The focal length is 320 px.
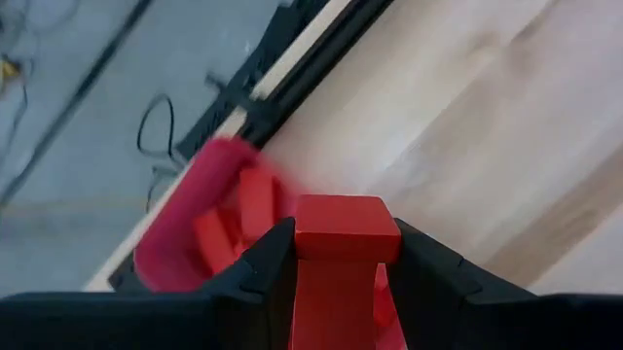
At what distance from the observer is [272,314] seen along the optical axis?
62 millimetres

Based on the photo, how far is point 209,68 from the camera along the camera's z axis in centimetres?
133.5

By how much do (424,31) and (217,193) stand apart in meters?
0.220

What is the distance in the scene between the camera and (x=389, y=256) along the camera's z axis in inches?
3.47

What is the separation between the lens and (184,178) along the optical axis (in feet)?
0.748

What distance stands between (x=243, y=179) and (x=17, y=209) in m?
2.013

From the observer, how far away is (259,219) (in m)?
0.266

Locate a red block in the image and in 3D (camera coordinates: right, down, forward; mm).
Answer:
(347, 233), at (9, 15, 85)

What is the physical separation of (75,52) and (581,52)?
78.79 inches

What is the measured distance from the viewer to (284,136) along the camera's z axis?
0.933 ft

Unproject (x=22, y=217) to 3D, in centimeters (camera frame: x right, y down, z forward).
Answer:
(-150.3, 20.1, 161.0)

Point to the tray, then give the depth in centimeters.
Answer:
(170, 238), 26.2 centimeters

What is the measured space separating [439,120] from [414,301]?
19.9 centimetres

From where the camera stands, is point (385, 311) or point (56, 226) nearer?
point (385, 311)

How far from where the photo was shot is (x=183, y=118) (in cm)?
135.7

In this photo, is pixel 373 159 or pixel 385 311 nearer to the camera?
pixel 385 311

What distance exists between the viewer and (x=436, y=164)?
246mm

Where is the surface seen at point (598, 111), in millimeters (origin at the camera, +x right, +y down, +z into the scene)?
(198, -47, 218)

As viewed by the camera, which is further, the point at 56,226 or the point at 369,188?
the point at 56,226
